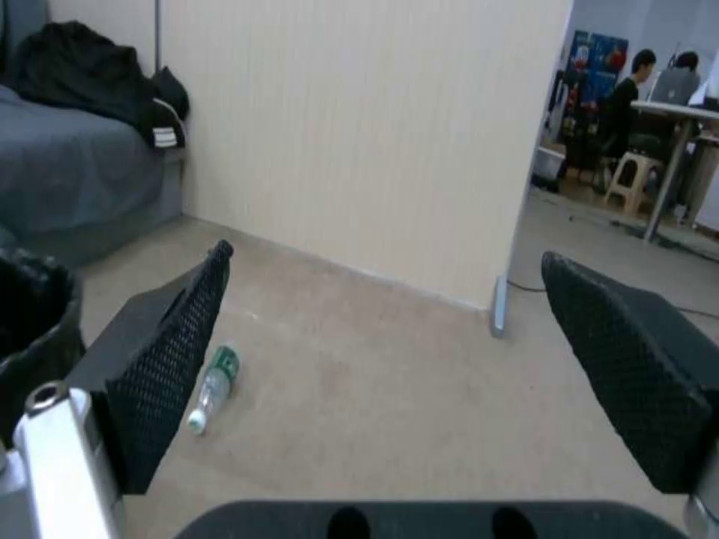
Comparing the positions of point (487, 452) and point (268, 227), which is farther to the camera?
point (268, 227)

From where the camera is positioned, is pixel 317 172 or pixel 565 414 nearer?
pixel 565 414

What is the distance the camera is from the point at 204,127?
4.305ft

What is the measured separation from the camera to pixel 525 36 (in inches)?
41.61

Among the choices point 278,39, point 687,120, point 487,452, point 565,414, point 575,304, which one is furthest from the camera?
point 687,120

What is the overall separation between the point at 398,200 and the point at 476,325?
1.317 feet

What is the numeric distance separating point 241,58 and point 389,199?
613mm

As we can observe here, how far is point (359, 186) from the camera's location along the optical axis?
1.253 metres

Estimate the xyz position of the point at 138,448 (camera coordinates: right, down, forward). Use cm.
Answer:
(-4.8, 2.8, 7.8)

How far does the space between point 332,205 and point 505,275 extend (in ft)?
2.026

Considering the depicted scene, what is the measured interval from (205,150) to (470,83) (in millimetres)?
932

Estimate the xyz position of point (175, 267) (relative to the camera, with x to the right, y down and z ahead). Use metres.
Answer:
(-0.561, -0.010, 1.108)

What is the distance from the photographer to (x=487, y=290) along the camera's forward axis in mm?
1252

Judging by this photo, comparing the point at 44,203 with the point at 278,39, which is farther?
the point at 278,39

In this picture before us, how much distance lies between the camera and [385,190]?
1241 mm

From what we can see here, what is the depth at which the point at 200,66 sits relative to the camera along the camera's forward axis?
1.261 metres

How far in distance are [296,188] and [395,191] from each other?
1.149 feet

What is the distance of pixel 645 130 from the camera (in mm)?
3991

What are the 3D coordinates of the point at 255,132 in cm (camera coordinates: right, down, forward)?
(-37.0, -36.6, 128.0)

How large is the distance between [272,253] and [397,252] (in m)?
0.438

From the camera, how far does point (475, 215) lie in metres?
1.202

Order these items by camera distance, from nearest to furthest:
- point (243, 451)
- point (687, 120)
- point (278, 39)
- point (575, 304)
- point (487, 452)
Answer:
point (575, 304), point (243, 451), point (487, 452), point (278, 39), point (687, 120)

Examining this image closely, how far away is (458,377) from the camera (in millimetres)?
945
